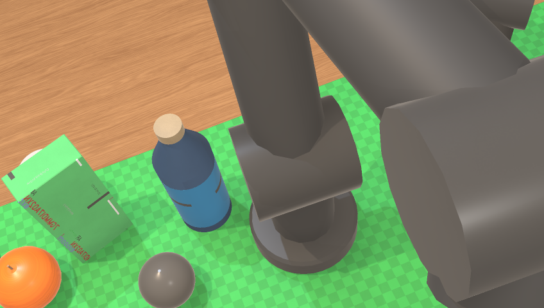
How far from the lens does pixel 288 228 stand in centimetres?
69.5

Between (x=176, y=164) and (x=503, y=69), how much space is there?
0.424m

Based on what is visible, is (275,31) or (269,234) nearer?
(275,31)

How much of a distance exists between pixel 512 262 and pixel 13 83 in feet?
6.321

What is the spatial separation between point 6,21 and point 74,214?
64.00 inches

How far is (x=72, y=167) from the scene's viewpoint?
0.647 meters

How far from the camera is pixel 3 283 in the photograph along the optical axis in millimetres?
698

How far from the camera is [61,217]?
0.688 m

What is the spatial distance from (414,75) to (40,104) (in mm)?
1766

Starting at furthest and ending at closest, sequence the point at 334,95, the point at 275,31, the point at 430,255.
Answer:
the point at 334,95 → the point at 275,31 → the point at 430,255

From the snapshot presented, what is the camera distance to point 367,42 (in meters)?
0.315

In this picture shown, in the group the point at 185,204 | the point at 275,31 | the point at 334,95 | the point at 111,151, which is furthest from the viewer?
the point at 111,151

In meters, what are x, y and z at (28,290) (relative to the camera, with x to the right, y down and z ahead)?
(-0.280, 0.158, 0.700)

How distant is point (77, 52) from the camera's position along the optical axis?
196.9 cm

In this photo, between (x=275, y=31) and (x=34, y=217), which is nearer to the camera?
(x=275, y=31)

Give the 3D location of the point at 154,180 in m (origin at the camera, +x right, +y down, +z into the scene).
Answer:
(-0.161, 0.036, 0.829)

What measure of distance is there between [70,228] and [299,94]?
0.343 m

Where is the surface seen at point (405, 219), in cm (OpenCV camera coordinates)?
(7.5, 3.7, 34.2)

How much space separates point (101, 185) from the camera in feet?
2.293

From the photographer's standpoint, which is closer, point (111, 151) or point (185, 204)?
point (185, 204)

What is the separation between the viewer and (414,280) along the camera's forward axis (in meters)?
0.719

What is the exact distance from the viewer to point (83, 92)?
1.883 metres

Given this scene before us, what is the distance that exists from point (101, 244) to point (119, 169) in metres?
0.116
